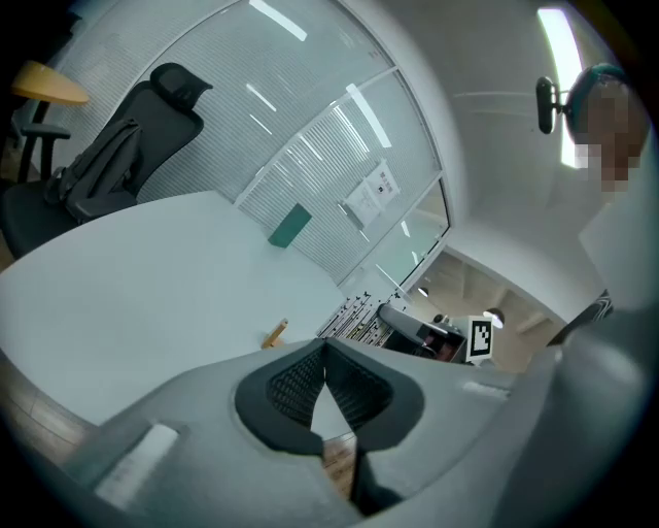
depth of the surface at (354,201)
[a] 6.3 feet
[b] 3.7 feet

[b] 3.7 feet

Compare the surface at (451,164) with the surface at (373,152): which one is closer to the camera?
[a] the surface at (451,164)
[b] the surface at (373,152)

[b] the surface at (373,152)

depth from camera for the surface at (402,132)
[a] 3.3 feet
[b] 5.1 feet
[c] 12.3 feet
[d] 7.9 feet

[a] 3.3 feet

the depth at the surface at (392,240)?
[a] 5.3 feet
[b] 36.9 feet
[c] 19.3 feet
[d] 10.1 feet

[a] 5.3 feet

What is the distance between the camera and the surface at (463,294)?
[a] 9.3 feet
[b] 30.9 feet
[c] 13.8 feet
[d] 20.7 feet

[c] 13.8 feet

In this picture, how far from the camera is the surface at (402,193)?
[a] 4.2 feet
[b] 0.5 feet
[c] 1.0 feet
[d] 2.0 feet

[a] 4.2 feet

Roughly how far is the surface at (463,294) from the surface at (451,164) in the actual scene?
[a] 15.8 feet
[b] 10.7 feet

[a] 15.8 feet

